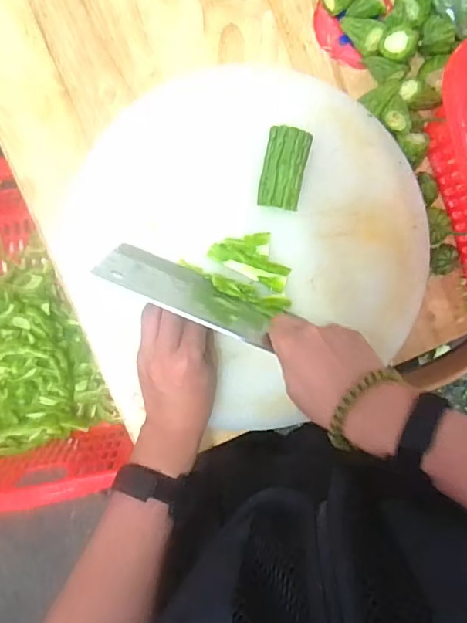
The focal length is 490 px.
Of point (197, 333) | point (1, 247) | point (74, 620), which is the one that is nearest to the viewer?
point (74, 620)

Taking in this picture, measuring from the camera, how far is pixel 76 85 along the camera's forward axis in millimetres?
525

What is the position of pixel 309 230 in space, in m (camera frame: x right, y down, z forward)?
(0.083, -0.087, 0.518)

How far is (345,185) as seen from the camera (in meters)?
0.511

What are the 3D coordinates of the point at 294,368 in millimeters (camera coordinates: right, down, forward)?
(53, 47, 410)

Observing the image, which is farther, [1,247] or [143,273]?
[1,247]

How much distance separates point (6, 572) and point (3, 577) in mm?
12

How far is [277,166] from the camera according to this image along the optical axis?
0.488 metres

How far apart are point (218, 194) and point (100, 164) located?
11.8cm

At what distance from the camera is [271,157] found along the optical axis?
0.491 m

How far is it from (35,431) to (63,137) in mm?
477

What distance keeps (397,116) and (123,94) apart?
291 mm

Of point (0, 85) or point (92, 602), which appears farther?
point (0, 85)

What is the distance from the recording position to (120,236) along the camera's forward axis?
505mm

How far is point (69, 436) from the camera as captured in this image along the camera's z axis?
2.715 ft

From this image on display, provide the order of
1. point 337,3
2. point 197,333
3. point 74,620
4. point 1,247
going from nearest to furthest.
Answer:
point 74,620, point 197,333, point 337,3, point 1,247

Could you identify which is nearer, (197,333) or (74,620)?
(74,620)

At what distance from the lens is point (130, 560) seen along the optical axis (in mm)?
401

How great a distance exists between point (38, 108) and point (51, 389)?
0.436 meters

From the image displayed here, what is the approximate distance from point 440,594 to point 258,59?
1.676 ft

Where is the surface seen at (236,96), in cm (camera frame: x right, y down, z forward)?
(0.5, -22.3, 50.7)

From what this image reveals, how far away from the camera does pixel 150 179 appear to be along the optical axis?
496 millimetres

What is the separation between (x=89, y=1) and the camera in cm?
51.9
